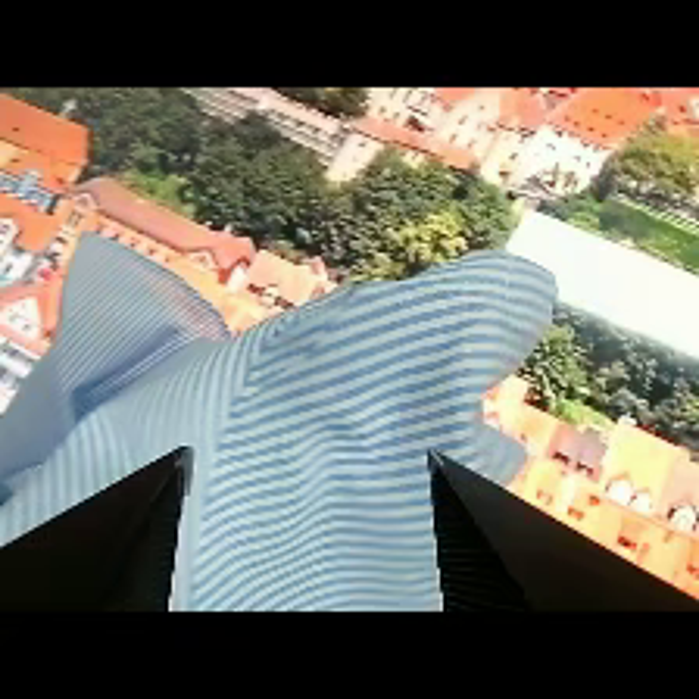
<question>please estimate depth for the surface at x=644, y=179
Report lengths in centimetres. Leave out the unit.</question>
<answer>52.3</answer>
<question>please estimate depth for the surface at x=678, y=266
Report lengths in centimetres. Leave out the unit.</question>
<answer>50.3</answer>
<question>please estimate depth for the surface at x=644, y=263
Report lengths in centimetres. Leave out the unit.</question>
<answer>50.7</answer>
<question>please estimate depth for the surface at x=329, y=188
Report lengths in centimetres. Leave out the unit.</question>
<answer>56.8</answer>
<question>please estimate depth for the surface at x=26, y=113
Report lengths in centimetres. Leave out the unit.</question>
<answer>63.3</answer>
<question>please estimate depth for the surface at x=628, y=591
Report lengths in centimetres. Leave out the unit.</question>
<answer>9.6</answer>
